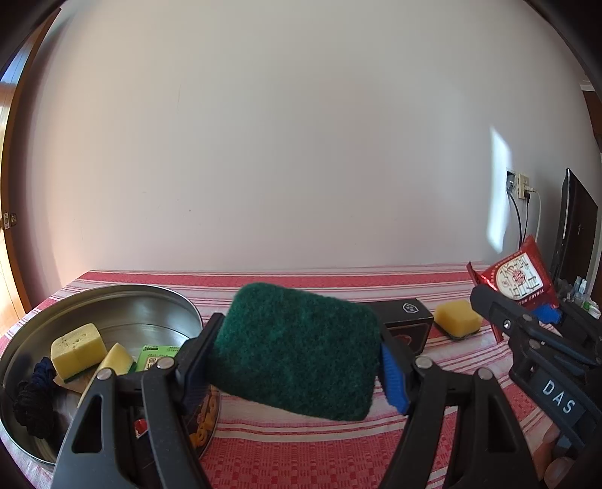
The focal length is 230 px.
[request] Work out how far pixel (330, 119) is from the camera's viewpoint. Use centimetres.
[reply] 37.4
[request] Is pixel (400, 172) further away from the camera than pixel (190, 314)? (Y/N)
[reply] Y
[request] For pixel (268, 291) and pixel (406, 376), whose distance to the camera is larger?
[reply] pixel (268, 291)
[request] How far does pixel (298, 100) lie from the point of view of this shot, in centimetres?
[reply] 35.9
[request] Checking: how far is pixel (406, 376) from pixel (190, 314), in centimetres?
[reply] 22.3
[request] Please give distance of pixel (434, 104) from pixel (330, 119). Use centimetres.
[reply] 26.0
